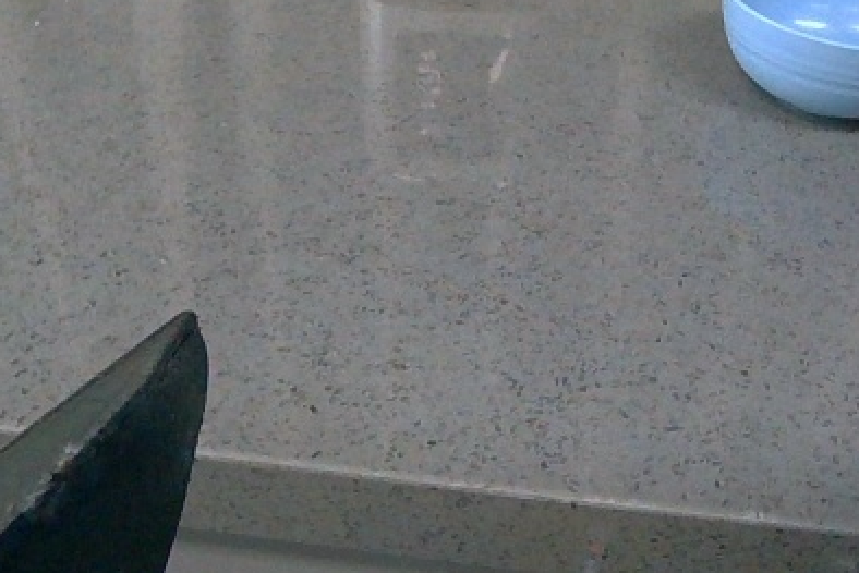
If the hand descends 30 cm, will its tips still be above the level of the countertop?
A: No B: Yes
A
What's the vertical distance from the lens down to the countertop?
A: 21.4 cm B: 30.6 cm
A
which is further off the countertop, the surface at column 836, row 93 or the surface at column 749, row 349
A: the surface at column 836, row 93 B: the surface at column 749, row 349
A
